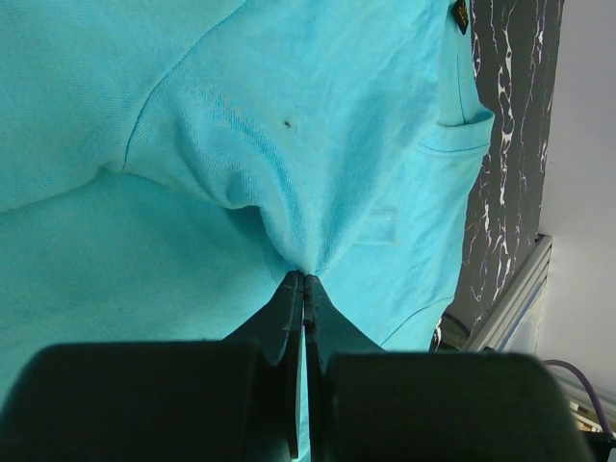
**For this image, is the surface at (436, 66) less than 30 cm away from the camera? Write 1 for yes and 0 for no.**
1

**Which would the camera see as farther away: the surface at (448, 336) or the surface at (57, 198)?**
The surface at (448, 336) is farther.

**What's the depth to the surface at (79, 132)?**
The depth is 10.2 cm.

